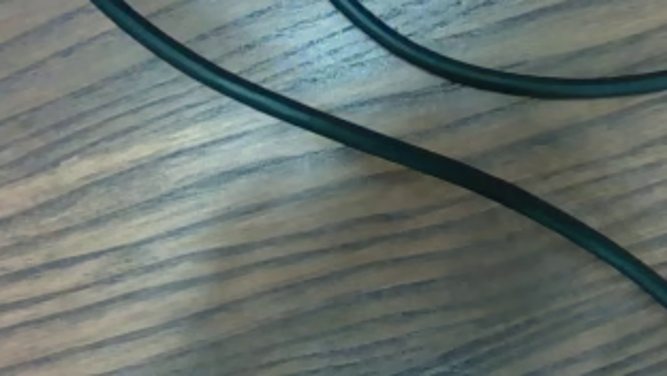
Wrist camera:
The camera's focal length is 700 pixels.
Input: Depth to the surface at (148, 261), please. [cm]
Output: Roughly 17.4 cm
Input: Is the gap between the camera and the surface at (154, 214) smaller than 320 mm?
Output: Yes
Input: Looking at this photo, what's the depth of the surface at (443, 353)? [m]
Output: Roughly 0.169 m
